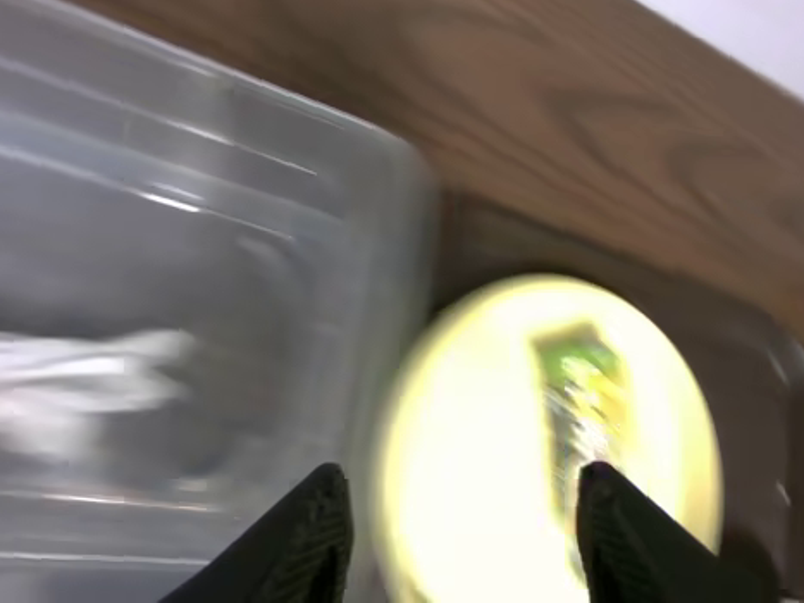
### How far is the wrapper from the end of the gripper fingers?
Approximately 20.0 cm.

### I'd like the distance from the camera to the plate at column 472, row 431.
Approximately 25.9 cm.

### you're the gripper. is the tub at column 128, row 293 less than 38 cm from your fingertips? Answer yes or no.
Yes.

